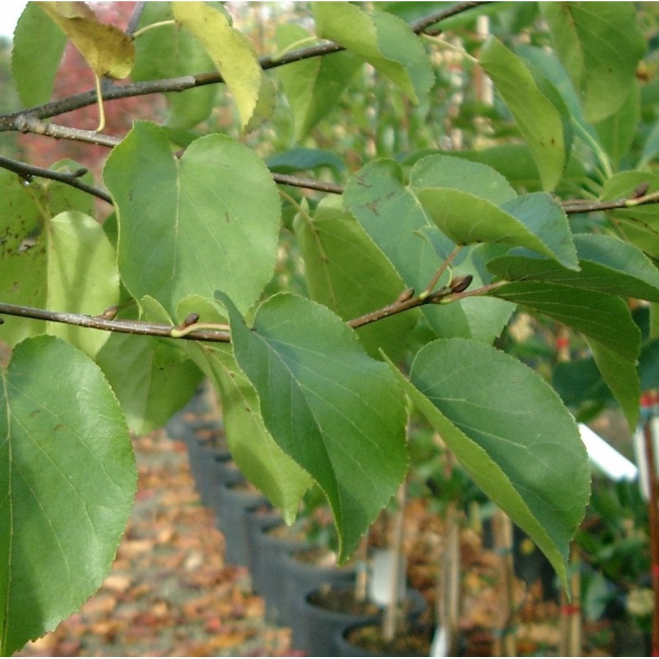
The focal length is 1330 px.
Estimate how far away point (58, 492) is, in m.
0.48
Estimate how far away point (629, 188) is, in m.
0.52
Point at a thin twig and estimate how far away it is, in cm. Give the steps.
Position in the image: (62, 131)
Opposite edges: (15, 122), (118, 143)
Size in pixels = sqrt((118 - 15)^2 + (143 - 122)^2) = 105 px
True size ≈ 4.0 cm
Depth = focal length * true size / size in pixels = 1330 * 4.0 / 105 = 50.7 cm
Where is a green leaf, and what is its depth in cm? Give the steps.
Position in the image: (327, 406)
Opposite edges: (269, 300), (380, 509)
Size in pixels = sqrt((380 - 269)^2 + (509 - 300)^2) = 237 px
True size ≈ 8.5 cm
Depth = focal length * true size / size in pixels = 1330 * 8.5 / 237 = 47.7 cm
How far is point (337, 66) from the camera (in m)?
0.55
